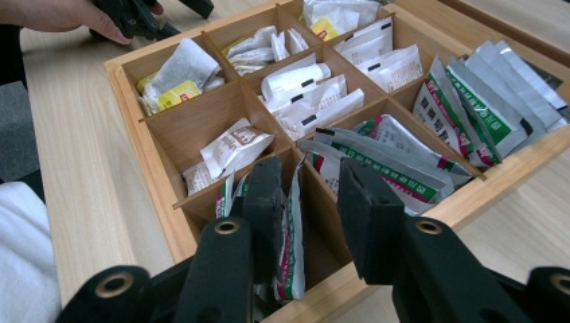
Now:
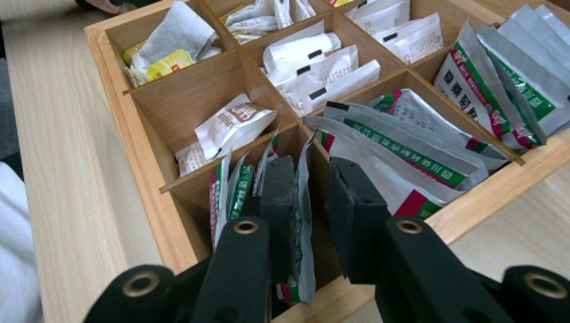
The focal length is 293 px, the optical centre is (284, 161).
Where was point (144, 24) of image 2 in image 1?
[156, 58]
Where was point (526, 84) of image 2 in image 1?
[488, 110]
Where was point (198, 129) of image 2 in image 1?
[203, 151]
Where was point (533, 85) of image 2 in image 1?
[493, 111]
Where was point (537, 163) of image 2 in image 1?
[496, 179]
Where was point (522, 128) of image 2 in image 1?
[484, 148]
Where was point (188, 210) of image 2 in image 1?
[197, 224]
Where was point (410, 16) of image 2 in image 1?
[393, 46]
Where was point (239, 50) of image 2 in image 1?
[240, 81]
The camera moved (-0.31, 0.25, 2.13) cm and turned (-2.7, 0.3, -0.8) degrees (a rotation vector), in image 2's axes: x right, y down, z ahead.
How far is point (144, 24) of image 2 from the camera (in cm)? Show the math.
Same point in image 1: (156, 58)
Lens distortion: small
Without the rotation = (156, 58) rotated by (2.7, -0.3, 0.8) degrees = (153, 40)
Parallax in y = 40 - 24 = 16 px
Pixels from centre = 40 - 161 = -121 px
Depth = (focal length * move down - pixels from centre * move ahead) / parallax = (293 * 0.25 - (-121) * 2.13) / 16 = (73.25 - (-257.73)) / 16 = 330.98 / 16 = 20.7 cm
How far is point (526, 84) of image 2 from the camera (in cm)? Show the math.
Same point in image 1: (488, 110)
Lens distortion: small
Without the rotation = (488, 110) rotated by (2.7, -0.3, 0.8) degrees = (488, 99)
Parallax in x = 488 - 526 = -38 px
Pixels from centre = 488 - 284 = 204 px
Depth = (focal length * move right - pixels from centre * move ahead) / parallax = (293 * (-0.31) - 204 * 2.13) / (-38) = (-90.83 - 434.52) / (-38) = -525.35 / (-38) = 13.8 cm
